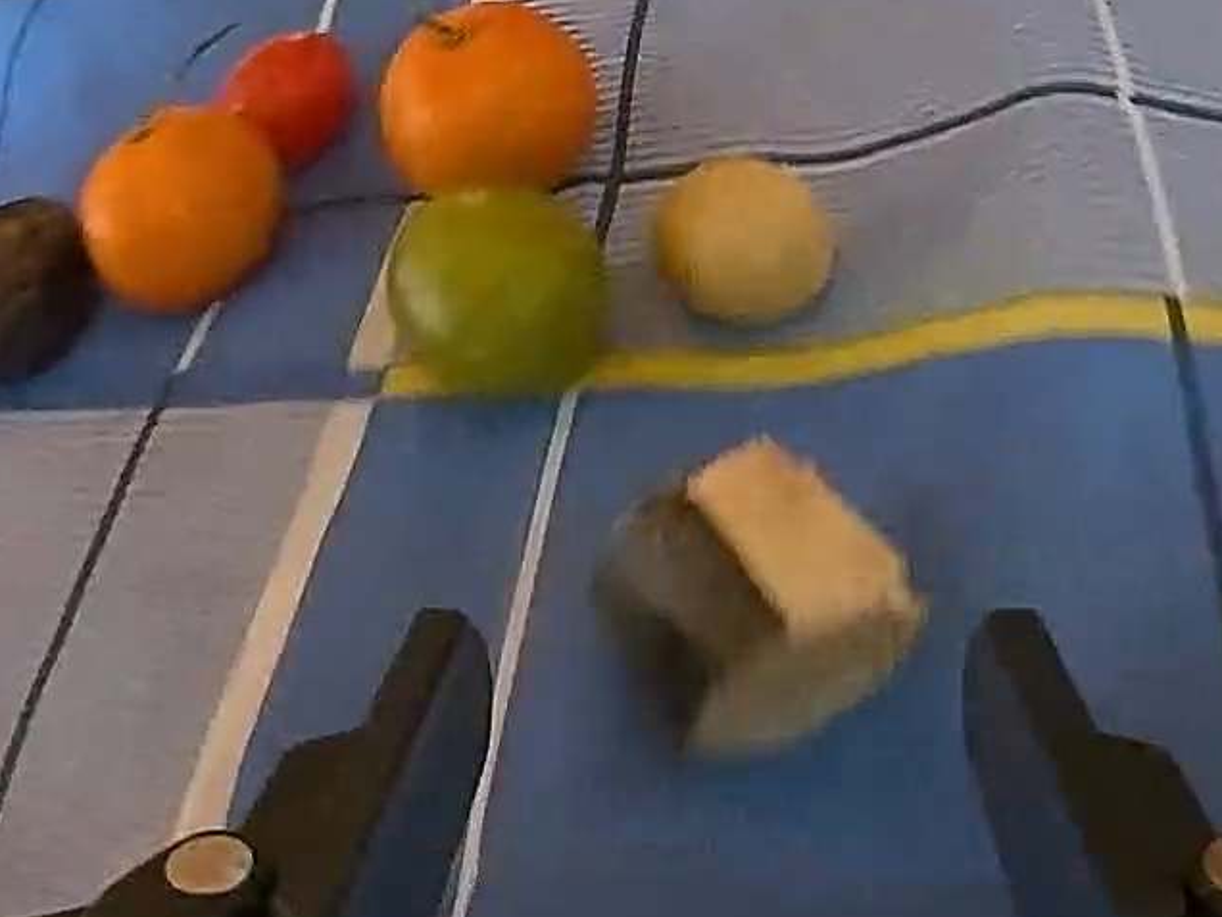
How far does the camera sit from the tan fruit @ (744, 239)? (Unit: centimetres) approx. 17 cm
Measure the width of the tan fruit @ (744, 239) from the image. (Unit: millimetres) approx. 25 mm
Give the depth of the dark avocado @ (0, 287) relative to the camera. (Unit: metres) approx. 0.20 m
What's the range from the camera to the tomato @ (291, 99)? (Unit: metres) approx. 0.23 m
